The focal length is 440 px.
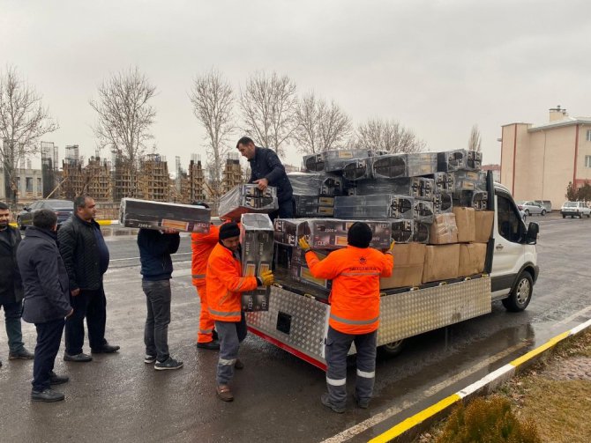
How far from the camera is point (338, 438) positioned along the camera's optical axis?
353 cm

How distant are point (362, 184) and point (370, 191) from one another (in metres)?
0.19

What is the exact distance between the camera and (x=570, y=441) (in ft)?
11.5

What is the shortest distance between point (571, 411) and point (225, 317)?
3268 millimetres

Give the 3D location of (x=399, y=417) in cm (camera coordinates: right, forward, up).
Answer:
(93, 391, -175)

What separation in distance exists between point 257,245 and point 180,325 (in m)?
2.93

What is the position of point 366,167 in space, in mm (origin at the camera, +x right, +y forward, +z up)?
(948, 5840, 719)

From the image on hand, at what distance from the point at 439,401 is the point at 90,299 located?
3.90m

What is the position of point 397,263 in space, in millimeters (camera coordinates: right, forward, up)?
(1095, 4699, -455)

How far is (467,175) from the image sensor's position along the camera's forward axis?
231 inches

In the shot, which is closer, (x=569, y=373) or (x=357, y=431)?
(x=357, y=431)

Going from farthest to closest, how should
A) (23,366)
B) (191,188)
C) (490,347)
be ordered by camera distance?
(191,188) > (490,347) > (23,366)

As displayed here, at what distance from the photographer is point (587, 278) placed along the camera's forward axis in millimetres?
10984

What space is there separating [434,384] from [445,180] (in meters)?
2.46

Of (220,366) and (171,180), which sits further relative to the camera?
(171,180)

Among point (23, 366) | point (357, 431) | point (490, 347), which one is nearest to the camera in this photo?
point (357, 431)

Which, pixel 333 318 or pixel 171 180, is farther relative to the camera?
pixel 171 180

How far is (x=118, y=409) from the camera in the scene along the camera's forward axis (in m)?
3.90

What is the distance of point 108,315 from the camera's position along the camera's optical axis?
6.79m

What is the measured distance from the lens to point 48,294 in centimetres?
396

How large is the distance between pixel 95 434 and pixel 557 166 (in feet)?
212

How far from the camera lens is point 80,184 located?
32500 millimetres

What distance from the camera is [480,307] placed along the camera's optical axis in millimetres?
5883
